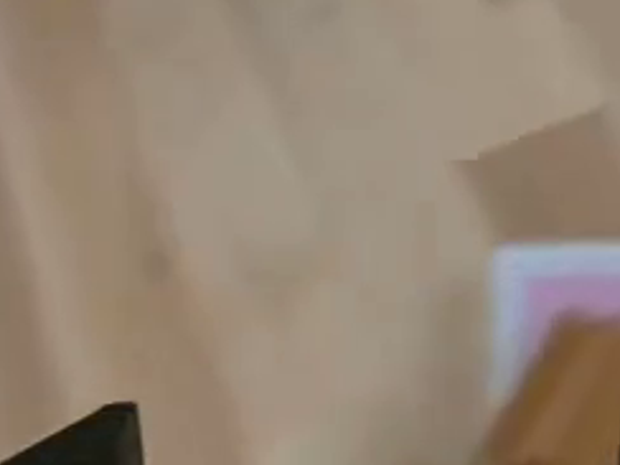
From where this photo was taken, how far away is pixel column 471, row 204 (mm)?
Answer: 244 mm
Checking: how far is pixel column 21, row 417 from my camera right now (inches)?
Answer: 10 in
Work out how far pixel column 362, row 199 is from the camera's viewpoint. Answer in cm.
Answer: 25 cm
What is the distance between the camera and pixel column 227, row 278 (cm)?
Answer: 25 cm
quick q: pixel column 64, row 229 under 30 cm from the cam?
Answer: Yes
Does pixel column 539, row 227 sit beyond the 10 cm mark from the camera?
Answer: Yes
